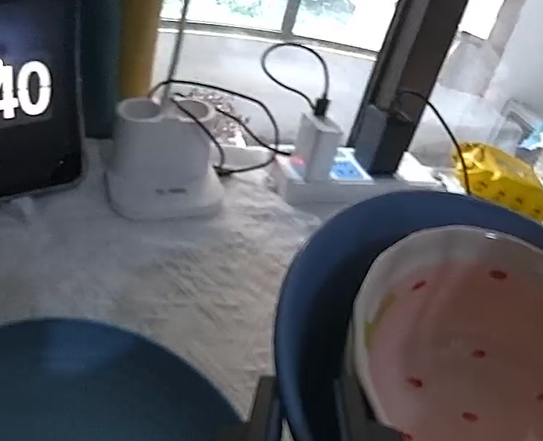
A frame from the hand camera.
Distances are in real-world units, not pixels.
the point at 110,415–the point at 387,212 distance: 0.171 m.
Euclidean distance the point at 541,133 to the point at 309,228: 0.411 m.
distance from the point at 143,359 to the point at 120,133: 0.226 m.
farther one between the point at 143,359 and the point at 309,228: The point at 309,228.
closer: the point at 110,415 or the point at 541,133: The point at 110,415.
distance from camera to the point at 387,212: 0.174 m.
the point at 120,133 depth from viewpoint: 0.372 m.
